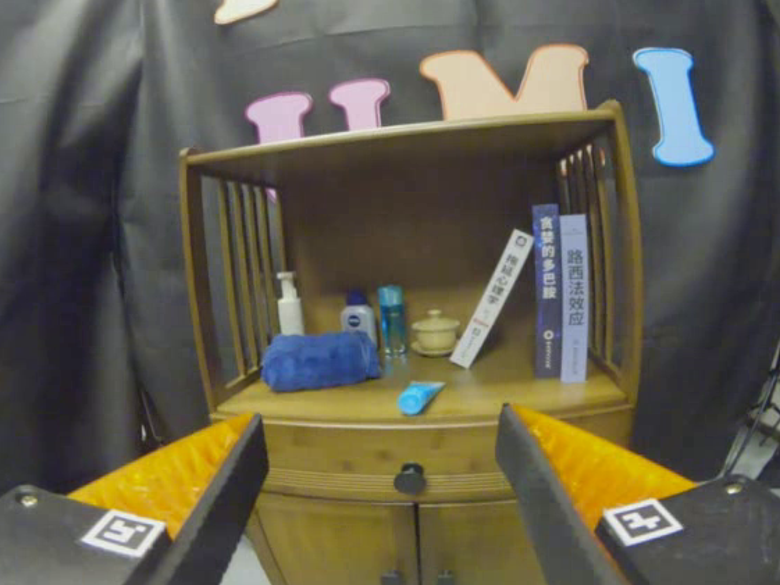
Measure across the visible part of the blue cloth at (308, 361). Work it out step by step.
Real size ≈ 17.3 cm
Edge pixels: (261, 364), (378, 358)
Size in the image = √((378 - 261)² + (364 - 358)²) = 117 px
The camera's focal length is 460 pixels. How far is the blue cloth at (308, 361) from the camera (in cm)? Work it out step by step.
Distance = focal length × real size / size in the image = 460 × 17.3 / 117 = 68.0 cm
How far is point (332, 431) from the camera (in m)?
0.511
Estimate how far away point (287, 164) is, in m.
0.636
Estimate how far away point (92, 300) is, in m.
0.810
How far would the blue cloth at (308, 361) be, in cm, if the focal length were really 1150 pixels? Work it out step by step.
Distance = focal length × real size / size in the image = 1150 × 17.3 / 117 = 170.0 cm
